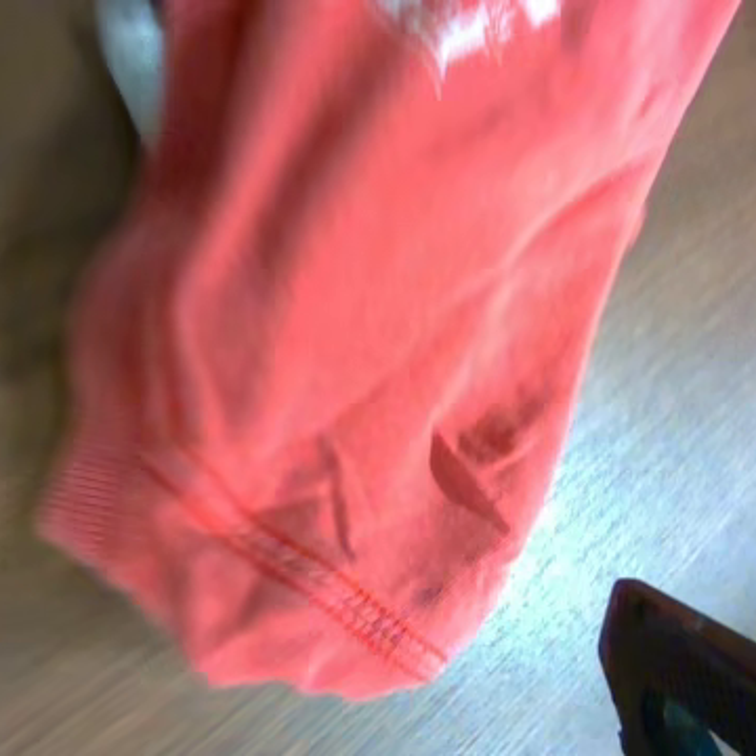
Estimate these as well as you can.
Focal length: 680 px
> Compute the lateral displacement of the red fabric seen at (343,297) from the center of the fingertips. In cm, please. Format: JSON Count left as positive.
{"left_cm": -1.5}
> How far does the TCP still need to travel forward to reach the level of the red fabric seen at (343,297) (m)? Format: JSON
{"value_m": 0.070}
